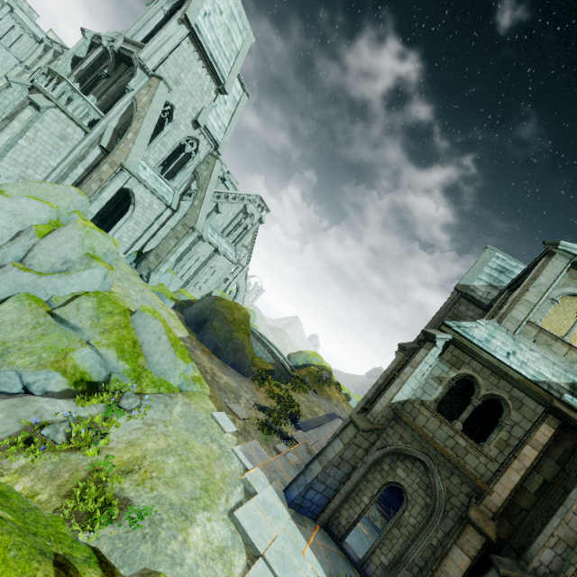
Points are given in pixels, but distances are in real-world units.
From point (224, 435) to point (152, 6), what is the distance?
91.1 feet

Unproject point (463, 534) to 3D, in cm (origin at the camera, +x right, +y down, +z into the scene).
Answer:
(516, 722, 848)

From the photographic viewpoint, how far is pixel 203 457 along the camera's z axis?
9.12m

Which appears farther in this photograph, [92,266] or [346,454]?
[92,266]

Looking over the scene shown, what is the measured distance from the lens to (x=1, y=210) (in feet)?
44.8

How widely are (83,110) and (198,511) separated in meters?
25.7

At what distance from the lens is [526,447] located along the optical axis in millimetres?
8961

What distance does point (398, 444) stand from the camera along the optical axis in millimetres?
10156

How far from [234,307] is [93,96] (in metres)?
18.2

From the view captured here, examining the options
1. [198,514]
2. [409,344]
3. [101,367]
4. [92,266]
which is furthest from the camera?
[409,344]

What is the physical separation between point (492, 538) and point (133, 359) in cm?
1314

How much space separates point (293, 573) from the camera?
7.40 metres

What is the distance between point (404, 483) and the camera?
9992 millimetres

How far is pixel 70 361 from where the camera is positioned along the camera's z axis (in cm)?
1048

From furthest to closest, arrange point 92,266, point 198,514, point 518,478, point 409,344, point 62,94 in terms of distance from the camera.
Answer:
point 62,94
point 409,344
point 92,266
point 518,478
point 198,514

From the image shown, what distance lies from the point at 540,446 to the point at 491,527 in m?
2.83

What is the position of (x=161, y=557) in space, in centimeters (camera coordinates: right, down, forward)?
(-249, 529, 567)

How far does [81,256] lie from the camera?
1282 cm

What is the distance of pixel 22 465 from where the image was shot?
6715 millimetres

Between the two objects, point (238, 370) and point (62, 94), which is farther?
point (62, 94)

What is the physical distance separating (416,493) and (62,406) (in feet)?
37.7

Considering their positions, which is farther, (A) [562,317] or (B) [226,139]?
(B) [226,139]

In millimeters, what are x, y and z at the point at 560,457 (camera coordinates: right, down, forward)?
(8332, 5182, 8844)
